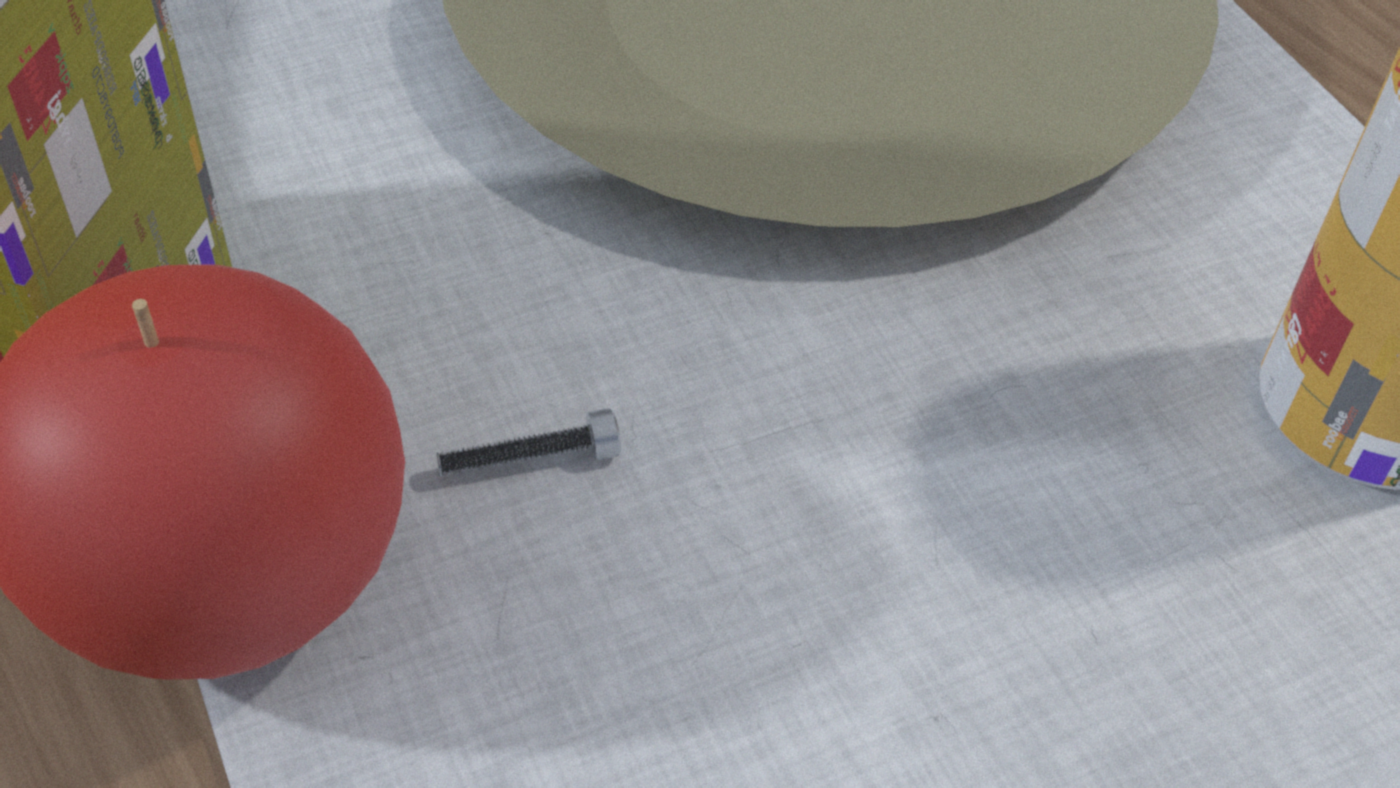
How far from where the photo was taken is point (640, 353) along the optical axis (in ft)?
1.356

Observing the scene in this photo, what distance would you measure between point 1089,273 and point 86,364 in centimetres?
24.9

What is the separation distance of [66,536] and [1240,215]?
306mm

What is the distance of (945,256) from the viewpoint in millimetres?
438

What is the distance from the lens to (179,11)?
492 mm

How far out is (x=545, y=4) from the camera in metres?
0.483

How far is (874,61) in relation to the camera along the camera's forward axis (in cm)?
48.1

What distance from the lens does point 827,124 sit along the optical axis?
463 mm

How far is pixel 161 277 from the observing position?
32.5 cm

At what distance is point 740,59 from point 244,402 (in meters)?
0.220

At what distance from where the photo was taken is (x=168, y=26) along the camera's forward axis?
0.366 meters

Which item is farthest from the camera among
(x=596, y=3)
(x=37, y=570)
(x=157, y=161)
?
(x=596, y=3)

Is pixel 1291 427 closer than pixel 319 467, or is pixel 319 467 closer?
pixel 319 467

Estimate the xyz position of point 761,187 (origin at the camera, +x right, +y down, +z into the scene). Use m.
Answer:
(0.016, -0.052, 0.431)

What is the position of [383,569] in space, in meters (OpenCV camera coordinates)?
(-0.069, 0.038, 0.371)

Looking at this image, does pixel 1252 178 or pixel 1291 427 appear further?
pixel 1252 178

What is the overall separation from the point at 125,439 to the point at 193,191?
111 mm

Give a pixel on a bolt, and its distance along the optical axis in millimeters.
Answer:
(541, 445), 385 millimeters
